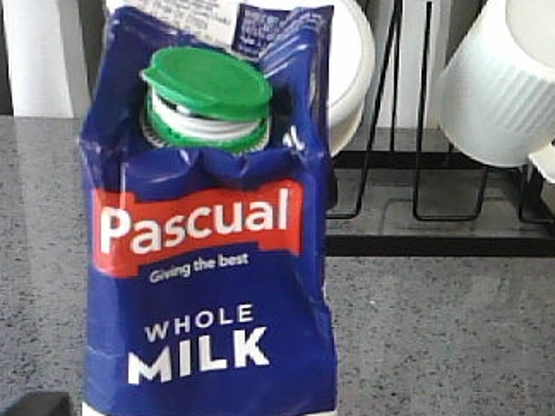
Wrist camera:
From the camera's viewpoint, the farther of the milk at [213, 346] and the point at [437, 315] is the point at [437, 315].
The depth of the point at [151, 398] is 21.2 centimeters.
The range from the camera to the point at [144, 322] is 20.4 centimeters.
Between the point at [12, 86] and the point at [124, 398], the one lying at greater depth is the point at [12, 86].
The estimated depth of the point at [382, 219] from the camera is 53.7 centimeters.
